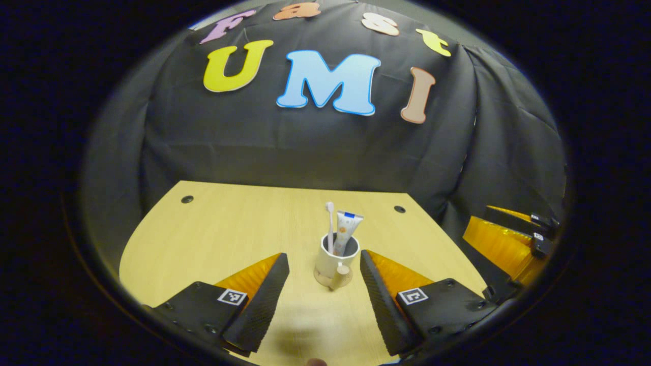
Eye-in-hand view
**Question:** Which one is more in the foreground, the point at (x=278, y=157) or the point at (x=423, y=287)?
**Answer:** point at (x=423, y=287)

**Question:** Give me the depth of the table at pixel (x=229, y=229). Give it in mm. Roughly is fine.
**Answer:** 418

**Question:** What's the depth to the point at (x=342, y=270)? Give it in mm. Roughly is fine.
**Answer:** 245

**Question:** Could you estimate how far the cup at pixel (x=335, y=262) is from the camera? Give it in mm. Roughly is fine.
**Answer:** 275

**Question:** Find the distance between the point at (x=268, y=88) and the camera. Give it in mm. Roughly is fine.
**Answer:** 499

**Question:** Find the depth of the point at (x=394, y=162). Give it in mm. Roughly is fine.
**Answer:** 713

**Question:** Where along the depth axis is the point at (x=339, y=113), counting from the camera? Give it in mm. Roughly is fine.
**Answer:** 579

**Question:** Is distance camera to the point at (x=286, y=117) smaller than 1200 mm? (yes/no)
**Answer:** yes

